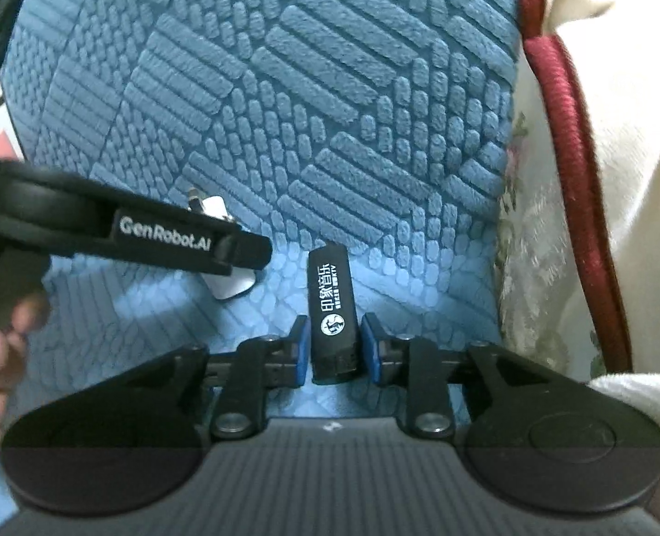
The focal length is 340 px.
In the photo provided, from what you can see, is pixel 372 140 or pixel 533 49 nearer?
pixel 533 49

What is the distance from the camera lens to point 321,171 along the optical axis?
0.18 meters

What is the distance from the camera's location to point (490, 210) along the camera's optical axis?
0.565 ft

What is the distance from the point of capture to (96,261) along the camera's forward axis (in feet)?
0.73

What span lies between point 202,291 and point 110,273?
83 mm

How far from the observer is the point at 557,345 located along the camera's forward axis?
0.12 m

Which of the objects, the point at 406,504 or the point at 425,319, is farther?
the point at 425,319

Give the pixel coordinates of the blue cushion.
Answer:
[328, 96]

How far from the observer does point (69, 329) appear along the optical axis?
0.599ft

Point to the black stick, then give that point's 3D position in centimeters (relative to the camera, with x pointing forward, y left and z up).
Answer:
[333, 317], at (14.4, -0.1, -2.1)

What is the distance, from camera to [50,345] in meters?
0.17

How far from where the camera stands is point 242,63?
0.14m

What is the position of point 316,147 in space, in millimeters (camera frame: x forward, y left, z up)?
(171, 7, 62)

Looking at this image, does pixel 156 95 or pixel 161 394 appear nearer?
pixel 161 394

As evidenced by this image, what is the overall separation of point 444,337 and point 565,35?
0.465 feet

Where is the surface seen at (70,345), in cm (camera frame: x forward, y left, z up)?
(17.5, 16.9, -5.4)

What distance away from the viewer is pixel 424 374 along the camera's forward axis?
0.253 feet

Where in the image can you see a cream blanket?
(628, 142)

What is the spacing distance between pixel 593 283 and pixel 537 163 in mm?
69

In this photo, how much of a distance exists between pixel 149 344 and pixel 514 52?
0.24 m
